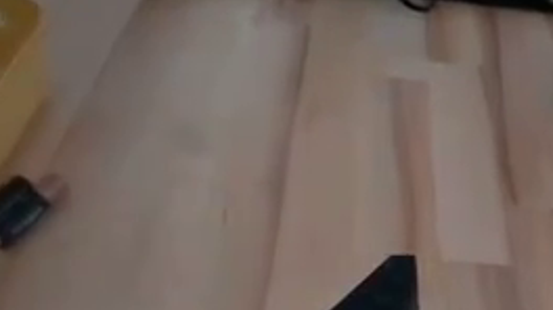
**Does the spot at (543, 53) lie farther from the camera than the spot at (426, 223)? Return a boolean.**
True

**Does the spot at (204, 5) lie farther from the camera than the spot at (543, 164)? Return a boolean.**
True

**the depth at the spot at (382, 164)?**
It's roughly 437 mm from the lens.

